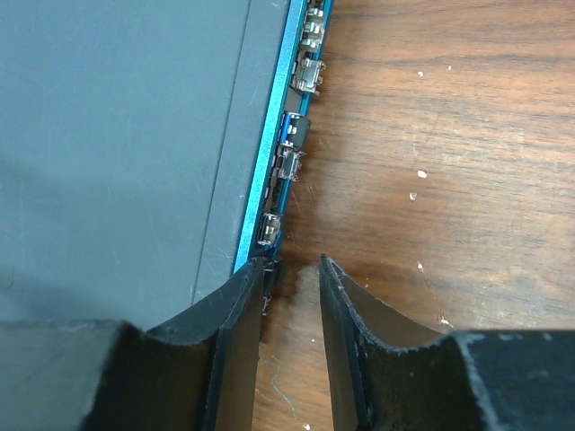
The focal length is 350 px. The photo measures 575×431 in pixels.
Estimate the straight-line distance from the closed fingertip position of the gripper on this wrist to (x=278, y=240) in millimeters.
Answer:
30

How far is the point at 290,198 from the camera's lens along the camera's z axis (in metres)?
0.178

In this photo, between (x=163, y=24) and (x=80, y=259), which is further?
(x=80, y=259)

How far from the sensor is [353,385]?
0.067m

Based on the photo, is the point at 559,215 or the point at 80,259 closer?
the point at 559,215

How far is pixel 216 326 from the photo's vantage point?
76mm

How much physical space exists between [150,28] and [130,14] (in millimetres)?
12

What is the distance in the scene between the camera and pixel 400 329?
0.074m

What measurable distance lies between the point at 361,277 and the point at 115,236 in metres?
0.118

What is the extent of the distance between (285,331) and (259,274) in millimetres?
76

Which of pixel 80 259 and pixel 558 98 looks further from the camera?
pixel 80 259

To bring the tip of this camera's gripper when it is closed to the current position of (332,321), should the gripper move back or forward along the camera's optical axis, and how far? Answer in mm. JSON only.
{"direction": "back", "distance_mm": 47}

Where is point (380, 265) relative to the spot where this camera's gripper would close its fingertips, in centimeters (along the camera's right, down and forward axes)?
(4.2, 0.3, 1.9)

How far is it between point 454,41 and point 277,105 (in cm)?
8.3

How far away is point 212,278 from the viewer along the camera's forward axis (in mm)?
150

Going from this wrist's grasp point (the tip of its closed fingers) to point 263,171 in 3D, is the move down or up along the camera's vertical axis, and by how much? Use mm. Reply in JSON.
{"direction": "up", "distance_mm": 37}

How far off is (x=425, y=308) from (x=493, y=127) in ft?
0.280

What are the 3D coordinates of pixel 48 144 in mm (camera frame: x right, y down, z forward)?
(-119, -37, 169)

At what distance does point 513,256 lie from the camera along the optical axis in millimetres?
151

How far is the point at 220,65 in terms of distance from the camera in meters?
0.138

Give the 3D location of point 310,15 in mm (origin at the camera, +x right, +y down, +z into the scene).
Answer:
(6, -79, 135)

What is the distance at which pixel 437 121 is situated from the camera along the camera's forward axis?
15.4 centimetres

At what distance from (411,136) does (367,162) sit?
0.023 metres

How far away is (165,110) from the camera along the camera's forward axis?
147 mm

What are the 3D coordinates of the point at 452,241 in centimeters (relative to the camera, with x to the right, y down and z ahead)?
(7.0, 0.9, 15.7)
